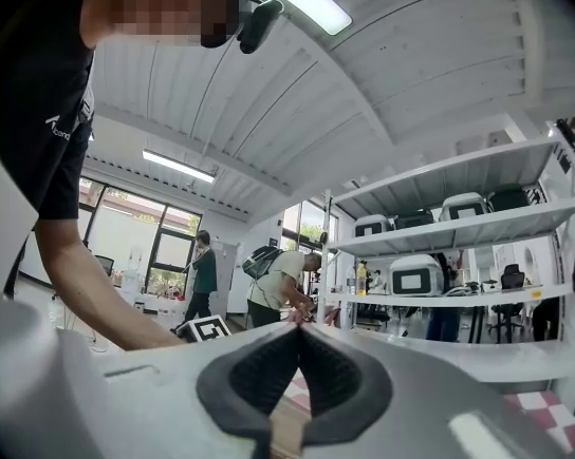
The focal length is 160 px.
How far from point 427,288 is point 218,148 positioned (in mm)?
3193

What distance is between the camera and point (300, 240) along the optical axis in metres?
6.046

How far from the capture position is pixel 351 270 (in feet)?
3.918

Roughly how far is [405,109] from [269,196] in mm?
3180

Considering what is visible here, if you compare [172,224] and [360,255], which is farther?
[172,224]

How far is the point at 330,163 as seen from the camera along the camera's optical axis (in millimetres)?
2530

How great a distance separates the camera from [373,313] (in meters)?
1.884

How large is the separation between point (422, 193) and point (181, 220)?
16.734 ft

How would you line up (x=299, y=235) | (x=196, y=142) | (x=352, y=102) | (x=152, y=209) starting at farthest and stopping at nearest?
(x=299, y=235) > (x=152, y=209) > (x=196, y=142) > (x=352, y=102)

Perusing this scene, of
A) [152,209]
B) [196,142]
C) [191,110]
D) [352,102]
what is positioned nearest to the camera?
[352,102]

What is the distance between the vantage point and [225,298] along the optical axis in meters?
3.688

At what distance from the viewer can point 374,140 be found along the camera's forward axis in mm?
1921

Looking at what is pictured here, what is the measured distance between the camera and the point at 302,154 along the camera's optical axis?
2466 mm

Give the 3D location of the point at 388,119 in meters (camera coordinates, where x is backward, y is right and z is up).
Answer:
(-1.564, 1.213, 1.394)

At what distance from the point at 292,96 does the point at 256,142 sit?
945 millimetres

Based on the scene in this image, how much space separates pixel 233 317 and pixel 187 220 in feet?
10.106

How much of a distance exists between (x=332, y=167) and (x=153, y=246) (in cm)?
459.4

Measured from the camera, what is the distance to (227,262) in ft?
12.777

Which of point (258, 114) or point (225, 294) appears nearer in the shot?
point (258, 114)

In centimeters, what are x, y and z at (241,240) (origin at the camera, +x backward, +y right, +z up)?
(-487.0, -142.7, -31.7)

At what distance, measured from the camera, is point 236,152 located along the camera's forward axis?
2.584 m

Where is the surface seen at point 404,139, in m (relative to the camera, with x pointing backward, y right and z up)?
(-1.638, 1.482, 1.204)
